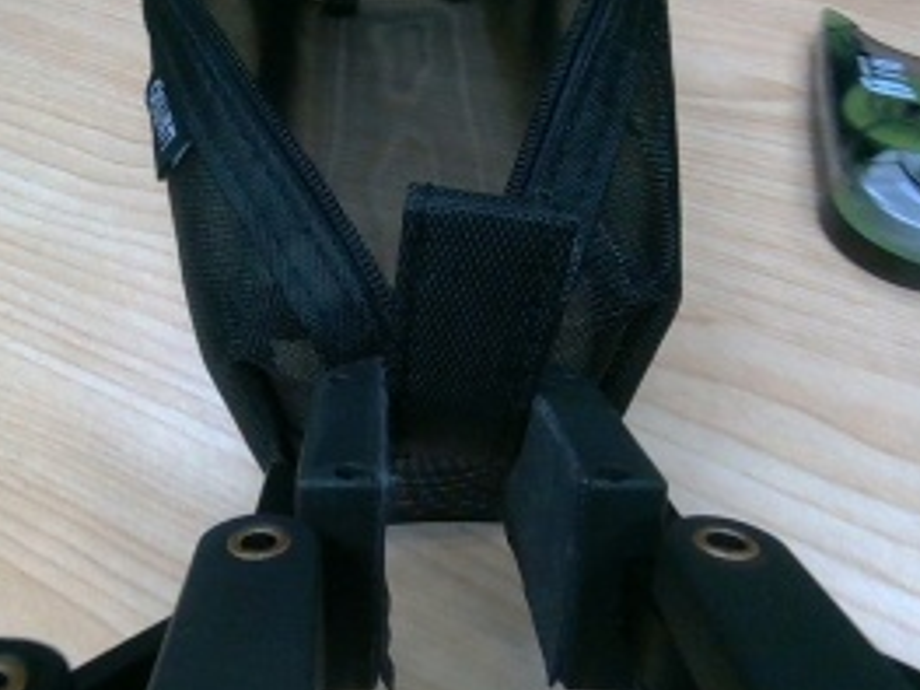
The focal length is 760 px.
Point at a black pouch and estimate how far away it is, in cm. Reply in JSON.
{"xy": [418, 155], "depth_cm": 20.5}
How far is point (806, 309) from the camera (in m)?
0.174
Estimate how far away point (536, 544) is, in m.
0.088
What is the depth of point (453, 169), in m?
0.202
